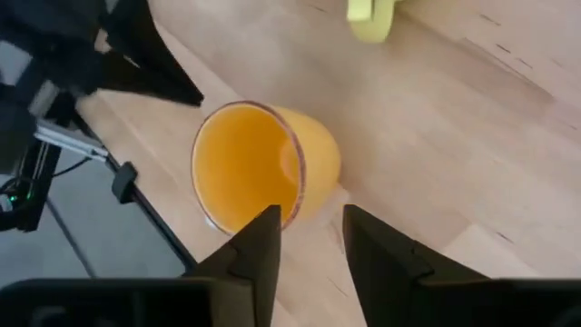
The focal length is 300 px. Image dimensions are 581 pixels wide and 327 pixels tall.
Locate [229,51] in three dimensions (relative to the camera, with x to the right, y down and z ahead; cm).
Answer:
(-6.1, -11.9, 30.7)

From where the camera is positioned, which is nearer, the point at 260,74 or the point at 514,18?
the point at 514,18

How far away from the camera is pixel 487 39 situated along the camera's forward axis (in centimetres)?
20.1

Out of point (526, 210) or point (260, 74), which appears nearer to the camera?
point (526, 210)

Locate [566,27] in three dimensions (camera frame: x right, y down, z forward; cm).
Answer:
(17.3, -8.6, 18.2)

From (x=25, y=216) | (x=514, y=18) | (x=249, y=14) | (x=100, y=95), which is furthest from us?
(x=25, y=216)

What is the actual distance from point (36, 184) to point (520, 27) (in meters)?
0.693

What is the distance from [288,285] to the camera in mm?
299

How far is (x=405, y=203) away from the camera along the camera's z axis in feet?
0.778

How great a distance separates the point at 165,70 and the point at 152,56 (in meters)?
0.012

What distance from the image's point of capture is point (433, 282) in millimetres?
56

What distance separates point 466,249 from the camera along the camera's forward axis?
219 millimetres

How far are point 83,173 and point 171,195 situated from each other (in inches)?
7.83

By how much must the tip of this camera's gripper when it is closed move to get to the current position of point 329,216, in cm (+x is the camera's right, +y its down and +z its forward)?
(2.7, 2.8, 16.1)

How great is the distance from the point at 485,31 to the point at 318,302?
26.2 cm

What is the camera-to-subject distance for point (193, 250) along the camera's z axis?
36.1 cm

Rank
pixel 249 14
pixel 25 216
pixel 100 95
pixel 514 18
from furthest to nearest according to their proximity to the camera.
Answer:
pixel 25 216 > pixel 100 95 > pixel 249 14 > pixel 514 18

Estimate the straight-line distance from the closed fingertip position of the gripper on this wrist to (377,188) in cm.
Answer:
15.2

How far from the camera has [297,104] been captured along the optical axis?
0.275 meters

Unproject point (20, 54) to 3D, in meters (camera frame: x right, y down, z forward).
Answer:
(-0.142, -0.059, 0.155)

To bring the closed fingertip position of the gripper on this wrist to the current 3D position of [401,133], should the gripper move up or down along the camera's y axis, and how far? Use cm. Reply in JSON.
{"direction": "up", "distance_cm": 4.4}

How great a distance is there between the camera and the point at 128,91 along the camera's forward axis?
0.620 ft

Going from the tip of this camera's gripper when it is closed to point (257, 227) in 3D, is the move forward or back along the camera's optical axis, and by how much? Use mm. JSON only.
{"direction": "back", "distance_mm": 25}

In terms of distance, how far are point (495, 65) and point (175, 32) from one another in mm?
320

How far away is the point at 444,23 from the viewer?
0.699 ft

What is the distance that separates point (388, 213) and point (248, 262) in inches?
8.01

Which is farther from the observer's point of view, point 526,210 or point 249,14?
point 249,14
